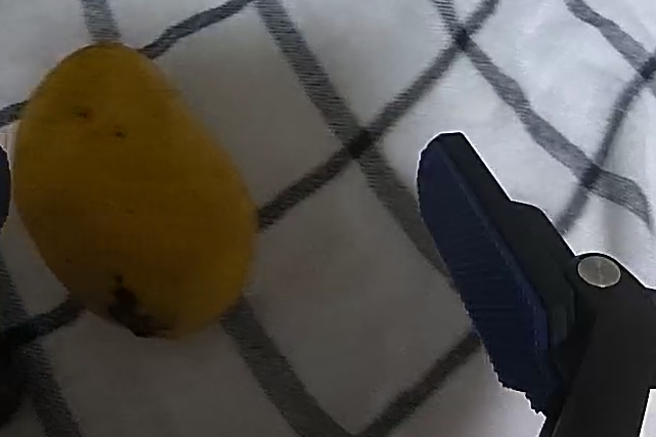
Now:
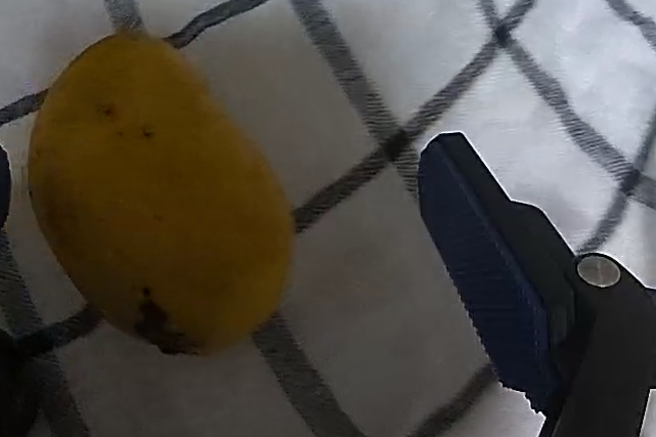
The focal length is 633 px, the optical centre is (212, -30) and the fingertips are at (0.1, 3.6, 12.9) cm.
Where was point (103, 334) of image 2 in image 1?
[85, 322]
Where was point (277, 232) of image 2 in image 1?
[241, 226]
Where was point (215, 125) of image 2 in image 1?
[183, 127]
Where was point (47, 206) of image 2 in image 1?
[29, 203]
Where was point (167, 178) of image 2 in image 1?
[138, 175]
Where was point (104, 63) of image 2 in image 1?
[81, 71]
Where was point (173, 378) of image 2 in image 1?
[147, 362]
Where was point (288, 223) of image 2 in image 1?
[251, 217]
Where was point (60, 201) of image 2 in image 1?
[40, 198]
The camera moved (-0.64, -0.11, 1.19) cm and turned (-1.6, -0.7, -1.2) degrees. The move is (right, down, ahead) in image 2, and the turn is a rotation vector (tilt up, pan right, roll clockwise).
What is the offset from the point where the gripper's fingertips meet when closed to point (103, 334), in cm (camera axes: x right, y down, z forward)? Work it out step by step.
In image 1: (85, 322)
Lens distortion: noticeable, but triangulation still works here
With the camera's turn undone = (85, 322) rotated by (1.6, 0.7, 1.2) degrees = (88, 296)
Shift in y = 296 - 334 = -38 px
Pixels from centre = 296 - (-30) = 326 px
Depth = (focal length * move down - pixels from centre * move ahead) / shift = (633 * (-0.11) - 326 * 1.19) / (-38) = (-69.63 - 387.94) / (-38) = -457.57 / (-38) = 12.0 cm
Right of the camera ~ -2.4 cm
Down from the camera ~ 7.9 cm
From the fingertips = (right, down, depth) - fingertips = (-2.4, 7.9, 12.0) - (0.1, 3.6, 12.9) = (-2.5, 4.3, -0.9) cm
If I closed now, would that point be between the fingertips? no
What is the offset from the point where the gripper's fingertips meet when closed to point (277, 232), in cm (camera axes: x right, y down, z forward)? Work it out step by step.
In image 1: (241, 226)
Lens distortion: too large to triangulate
Depth ~ 11.3 cm
Right of the camera ~ 1.2 cm
Down from the camera ~ 5.0 cm
From the fingertips = (right, down, depth) - fingertips = (1.2, 5.0, 11.3) - (0.1, 3.6, 12.9) = (1.1, 1.4, -1.6) cm
If I closed now, would that point be between the fingertips? yes
